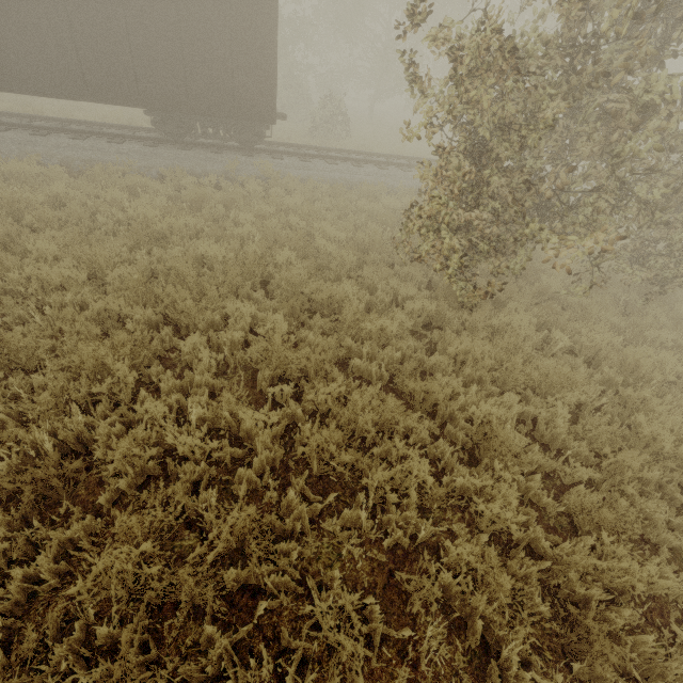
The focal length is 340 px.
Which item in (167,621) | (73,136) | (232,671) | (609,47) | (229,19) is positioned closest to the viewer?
(232,671)

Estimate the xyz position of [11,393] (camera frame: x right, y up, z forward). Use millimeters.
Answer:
(-3891, -610, 4023)

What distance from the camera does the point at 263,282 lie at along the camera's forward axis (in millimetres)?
6953

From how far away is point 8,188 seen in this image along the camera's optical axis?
25.8 ft

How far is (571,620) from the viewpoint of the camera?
310 centimetres

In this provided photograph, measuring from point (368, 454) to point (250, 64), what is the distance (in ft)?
38.8

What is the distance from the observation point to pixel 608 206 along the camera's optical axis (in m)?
5.80

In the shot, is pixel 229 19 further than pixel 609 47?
Yes

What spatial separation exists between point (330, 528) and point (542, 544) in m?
2.12

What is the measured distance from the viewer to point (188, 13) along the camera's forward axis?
9.23 meters

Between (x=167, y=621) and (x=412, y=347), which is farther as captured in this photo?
(x=412, y=347)

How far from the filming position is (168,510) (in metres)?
3.09

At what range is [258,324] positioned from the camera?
5.25 metres

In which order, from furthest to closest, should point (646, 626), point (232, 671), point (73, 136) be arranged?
1. point (73, 136)
2. point (646, 626)
3. point (232, 671)

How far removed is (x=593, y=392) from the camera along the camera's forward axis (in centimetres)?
525

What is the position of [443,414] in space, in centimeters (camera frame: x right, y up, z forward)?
(135, -97, 454)

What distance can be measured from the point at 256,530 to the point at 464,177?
4.90 meters

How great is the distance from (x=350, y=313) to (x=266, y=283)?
7.75 feet

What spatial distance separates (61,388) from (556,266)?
723 cm

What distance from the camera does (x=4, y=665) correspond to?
2.38 m

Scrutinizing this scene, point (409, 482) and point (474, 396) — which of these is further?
point (474, 396)

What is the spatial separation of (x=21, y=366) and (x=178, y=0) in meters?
10.5

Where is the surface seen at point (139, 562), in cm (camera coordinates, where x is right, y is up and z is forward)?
(-173, -190, 293)
